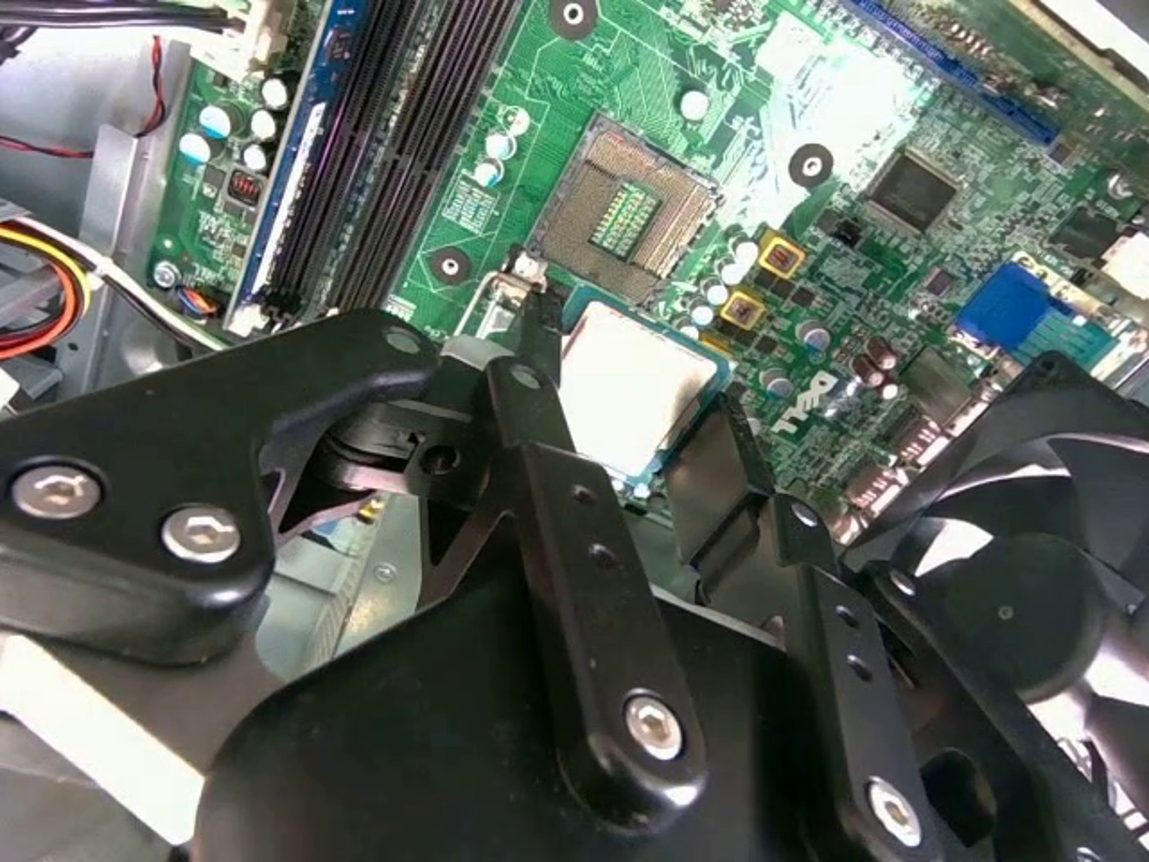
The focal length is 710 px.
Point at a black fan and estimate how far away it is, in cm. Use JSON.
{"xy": [1006, 595], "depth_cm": 15.1}
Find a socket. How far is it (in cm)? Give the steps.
Position in the image: (623, 202)
Edges: (562, 180), (684, 251)
Size in the image = √((684 - 562)² + (251 - 180)²) = 141 px
Physical size ≈ 4.0 cm
Distance from the camera = focal length × physical size / size in the image = 710 × 4.0 / 141 = 20.1 cm
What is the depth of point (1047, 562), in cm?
14.6
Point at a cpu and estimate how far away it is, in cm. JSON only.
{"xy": [627, 381], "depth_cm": 14.9}
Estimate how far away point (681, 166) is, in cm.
19.3
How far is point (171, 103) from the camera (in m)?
0.19
